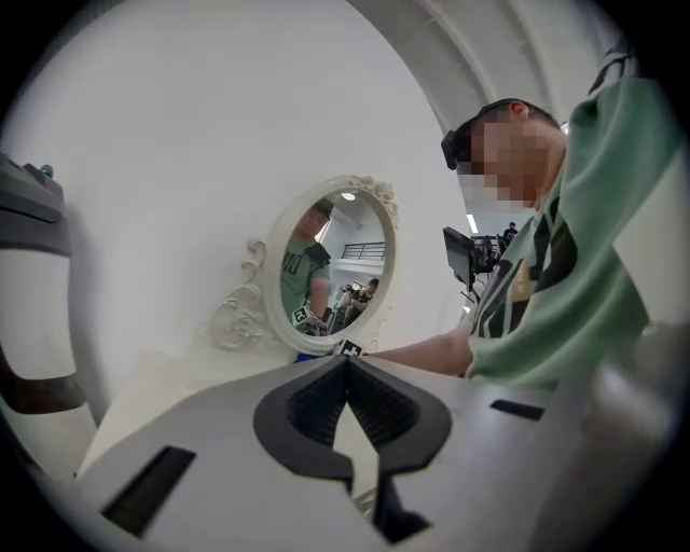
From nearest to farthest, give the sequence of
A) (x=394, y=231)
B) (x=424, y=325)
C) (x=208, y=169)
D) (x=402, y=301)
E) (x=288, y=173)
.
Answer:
1. (x=208, y=169)
2. (x=288, y=173)
3. (x=394, y=231)
4. (x=402, y=301)
5. (x=424, y=325)

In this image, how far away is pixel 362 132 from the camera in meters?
0.548

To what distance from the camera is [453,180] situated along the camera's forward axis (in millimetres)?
1145

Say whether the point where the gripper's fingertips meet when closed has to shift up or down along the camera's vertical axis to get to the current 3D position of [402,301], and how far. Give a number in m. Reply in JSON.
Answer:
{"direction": "down", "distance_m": 0.076}

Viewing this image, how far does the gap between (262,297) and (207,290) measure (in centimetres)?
15.0

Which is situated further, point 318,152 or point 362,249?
point 362,249

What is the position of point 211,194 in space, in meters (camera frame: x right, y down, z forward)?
(-0.342, -0.210, 0.326)

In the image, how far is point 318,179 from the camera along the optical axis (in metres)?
0.480

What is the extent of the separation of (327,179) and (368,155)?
0.803 feet

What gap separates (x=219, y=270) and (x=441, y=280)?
4.101ft

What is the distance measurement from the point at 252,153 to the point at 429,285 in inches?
42.27

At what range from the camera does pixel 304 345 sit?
50.2 centimetres

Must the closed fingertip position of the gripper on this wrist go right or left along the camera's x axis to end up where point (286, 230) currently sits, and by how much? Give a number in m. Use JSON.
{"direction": "left", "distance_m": 0.171}

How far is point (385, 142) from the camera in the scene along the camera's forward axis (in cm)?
62.3

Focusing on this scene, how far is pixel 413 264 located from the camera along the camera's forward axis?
0.807 metres

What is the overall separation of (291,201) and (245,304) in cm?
32.3

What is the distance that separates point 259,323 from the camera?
0.417 meters

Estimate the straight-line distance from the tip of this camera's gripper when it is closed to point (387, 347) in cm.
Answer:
75.8

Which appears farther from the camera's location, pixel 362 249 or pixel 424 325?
pixel 424 325

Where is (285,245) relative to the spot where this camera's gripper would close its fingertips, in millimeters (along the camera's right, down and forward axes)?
(-173, -138, 323)

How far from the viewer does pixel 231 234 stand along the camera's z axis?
372 mm

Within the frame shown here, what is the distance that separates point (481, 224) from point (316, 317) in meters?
5.911

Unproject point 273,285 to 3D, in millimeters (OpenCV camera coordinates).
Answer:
(-195, 26, 425)

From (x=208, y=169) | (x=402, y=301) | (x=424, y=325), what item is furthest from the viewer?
(x=424, y=325)

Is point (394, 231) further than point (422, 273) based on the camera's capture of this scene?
No

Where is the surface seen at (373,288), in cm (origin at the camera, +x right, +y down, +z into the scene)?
(12.9, 5.6, 71.4)

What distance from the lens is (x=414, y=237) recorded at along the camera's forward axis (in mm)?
794
